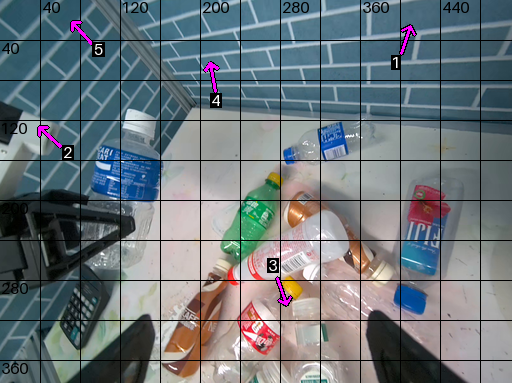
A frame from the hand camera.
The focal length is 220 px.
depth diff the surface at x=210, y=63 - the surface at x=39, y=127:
36.9cm
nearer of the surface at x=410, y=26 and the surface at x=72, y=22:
the surface at x=410, y=26
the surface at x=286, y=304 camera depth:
31.5cm
